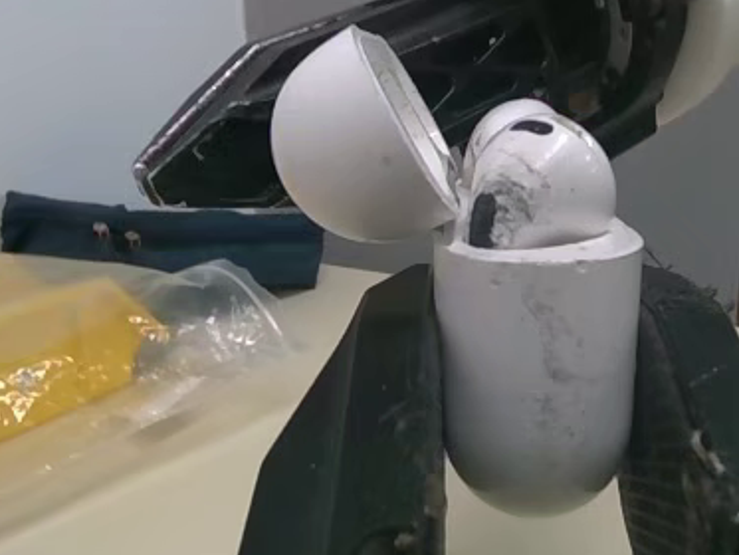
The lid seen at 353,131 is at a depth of 7.8 centimetres.
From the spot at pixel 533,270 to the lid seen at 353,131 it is 2.3 centimetres.
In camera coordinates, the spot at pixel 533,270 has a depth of 6.9 centimetres.
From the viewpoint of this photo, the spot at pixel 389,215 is 8.0 centimetres away.
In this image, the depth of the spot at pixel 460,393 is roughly 7.7 centimetres.
